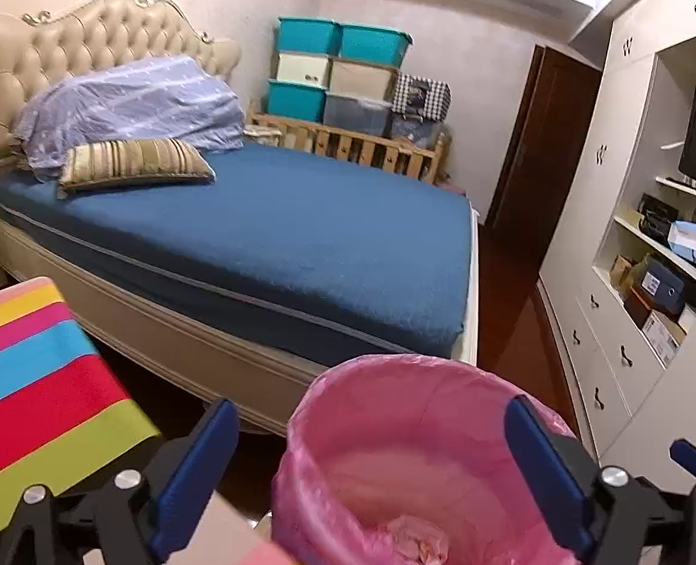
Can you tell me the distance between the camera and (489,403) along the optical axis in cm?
30.6

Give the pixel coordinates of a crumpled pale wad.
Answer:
(422,544)

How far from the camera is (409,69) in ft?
11.22

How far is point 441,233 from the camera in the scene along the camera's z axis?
124.5cm

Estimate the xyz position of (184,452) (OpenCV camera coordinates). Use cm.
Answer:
(-4.2, 4.2, 8.1)

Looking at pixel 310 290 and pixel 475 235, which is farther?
pixel 475 235

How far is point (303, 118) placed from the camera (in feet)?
10.18

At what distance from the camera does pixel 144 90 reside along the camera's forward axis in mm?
1350

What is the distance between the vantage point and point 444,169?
356.1 cm

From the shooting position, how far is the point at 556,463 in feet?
0.25

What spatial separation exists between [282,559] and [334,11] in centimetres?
458.8

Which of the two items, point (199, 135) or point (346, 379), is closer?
point (346, 379)

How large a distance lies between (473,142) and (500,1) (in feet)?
5.20

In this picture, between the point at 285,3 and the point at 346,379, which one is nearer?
the point at 346,379

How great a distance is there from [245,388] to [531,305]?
2151 millimetres

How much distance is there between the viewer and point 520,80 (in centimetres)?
307.2

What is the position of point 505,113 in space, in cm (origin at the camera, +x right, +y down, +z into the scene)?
(155.7, -173.1, 325.4)

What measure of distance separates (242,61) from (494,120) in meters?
2.47
